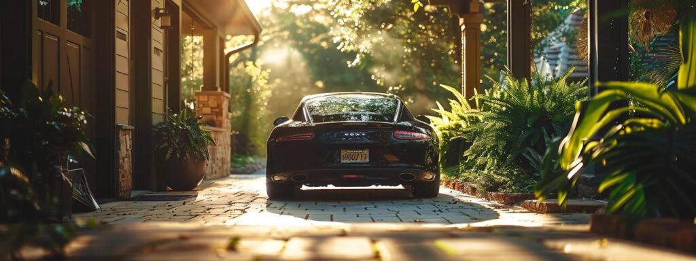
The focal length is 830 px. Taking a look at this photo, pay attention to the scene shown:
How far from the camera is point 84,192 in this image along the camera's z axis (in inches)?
286

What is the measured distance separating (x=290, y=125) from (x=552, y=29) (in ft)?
77.9

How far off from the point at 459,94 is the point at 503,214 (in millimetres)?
6201

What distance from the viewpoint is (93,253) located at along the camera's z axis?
3549mm

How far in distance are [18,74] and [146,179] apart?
450 centimetres

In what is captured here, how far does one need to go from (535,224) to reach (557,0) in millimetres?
25264

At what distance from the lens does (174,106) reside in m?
13.2

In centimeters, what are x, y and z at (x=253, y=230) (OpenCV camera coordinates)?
(-54, 57, 470)

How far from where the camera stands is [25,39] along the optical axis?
6.72 m

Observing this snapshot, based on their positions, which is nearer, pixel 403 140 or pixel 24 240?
pixel 24 240

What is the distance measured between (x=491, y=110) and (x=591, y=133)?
608cm

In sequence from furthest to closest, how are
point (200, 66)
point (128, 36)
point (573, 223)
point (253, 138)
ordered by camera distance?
1. point (253, 138)
2. point (200, 66)
3. point (128, 36)
4. point (573, 223)

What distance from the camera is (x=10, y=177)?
4.84m

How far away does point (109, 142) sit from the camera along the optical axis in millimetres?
9234

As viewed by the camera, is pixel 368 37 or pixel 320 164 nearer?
pixel 320 164

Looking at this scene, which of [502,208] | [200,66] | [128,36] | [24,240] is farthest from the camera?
[200,66]

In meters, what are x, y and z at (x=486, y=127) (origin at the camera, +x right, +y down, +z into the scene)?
(1.62, -0.04, 9.73)

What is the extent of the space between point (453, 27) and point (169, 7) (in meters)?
13.7

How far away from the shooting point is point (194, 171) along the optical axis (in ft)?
37.1

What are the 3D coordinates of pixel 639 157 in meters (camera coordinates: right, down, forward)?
(1.62, 0.15, 4.63)

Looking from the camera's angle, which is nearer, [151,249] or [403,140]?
[151,249]

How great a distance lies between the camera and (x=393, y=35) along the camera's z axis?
2777 cm

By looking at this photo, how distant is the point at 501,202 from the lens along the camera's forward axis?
833cm
